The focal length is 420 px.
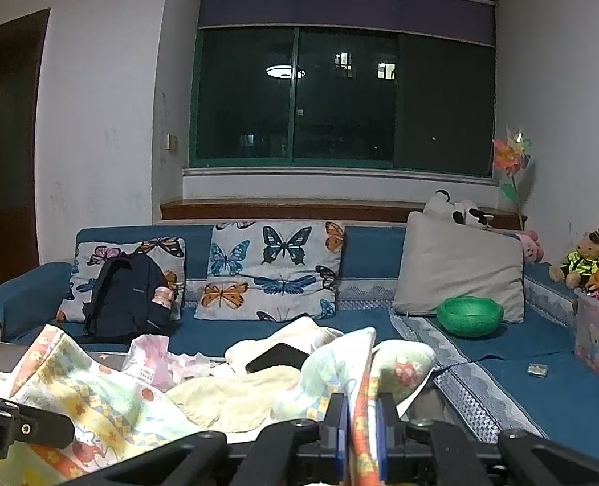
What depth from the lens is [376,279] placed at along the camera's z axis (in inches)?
76.03

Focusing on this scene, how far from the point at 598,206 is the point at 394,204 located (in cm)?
116.0

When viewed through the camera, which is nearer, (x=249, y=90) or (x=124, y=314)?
(x=124, y=314)

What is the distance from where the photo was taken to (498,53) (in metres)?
2.501

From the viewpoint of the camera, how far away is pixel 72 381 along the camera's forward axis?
20.1 centimetres

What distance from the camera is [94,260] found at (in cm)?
188.5

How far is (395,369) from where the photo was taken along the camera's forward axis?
143mm

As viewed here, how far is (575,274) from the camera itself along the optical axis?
1479 millimetres

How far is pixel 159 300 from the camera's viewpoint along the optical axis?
151.9 centimetres

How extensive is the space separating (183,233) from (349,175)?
3.613ft

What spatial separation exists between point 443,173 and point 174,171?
1.666 metres

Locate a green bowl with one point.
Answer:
(467, 314)

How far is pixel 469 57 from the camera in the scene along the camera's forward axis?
2564 mm

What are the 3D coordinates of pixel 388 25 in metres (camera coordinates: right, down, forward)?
(0.548, -1.499, 2.566)

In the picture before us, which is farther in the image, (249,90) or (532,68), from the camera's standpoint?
(249,90)

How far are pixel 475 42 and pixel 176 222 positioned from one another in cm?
227.0

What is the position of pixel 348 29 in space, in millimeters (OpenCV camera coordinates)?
(281, -1458, 2602)

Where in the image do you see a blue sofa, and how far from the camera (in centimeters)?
[587,395], 95.2 centimeters

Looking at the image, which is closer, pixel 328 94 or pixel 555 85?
pixel 555 85
